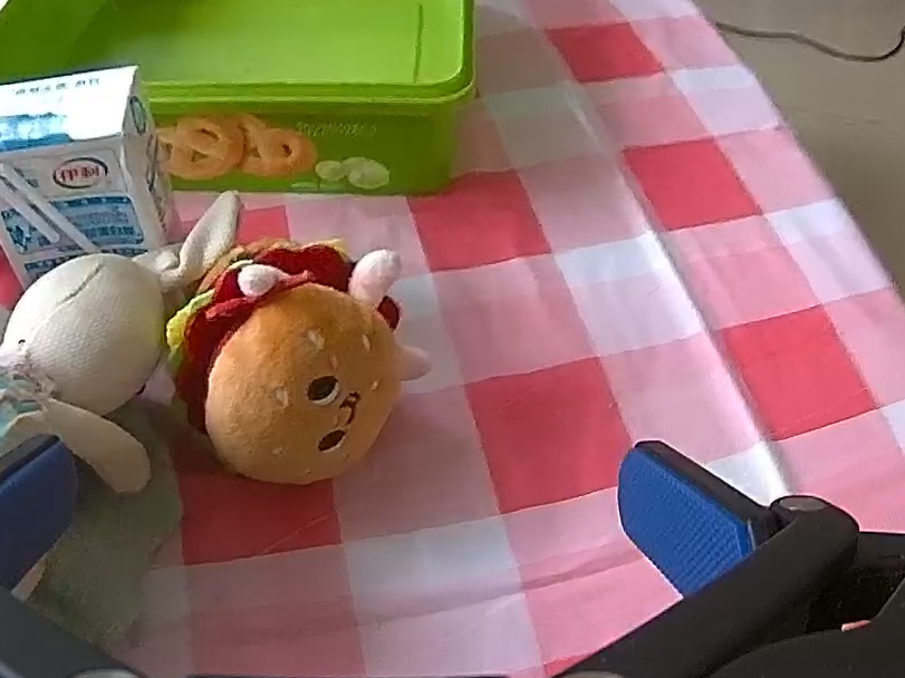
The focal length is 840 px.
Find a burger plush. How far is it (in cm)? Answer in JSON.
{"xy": [294, 367], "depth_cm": 24.4}
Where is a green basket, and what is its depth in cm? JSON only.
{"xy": [294, 35], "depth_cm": 47.8}
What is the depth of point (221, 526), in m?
0.280
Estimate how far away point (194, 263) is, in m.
0.280
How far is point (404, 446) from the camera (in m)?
0.297
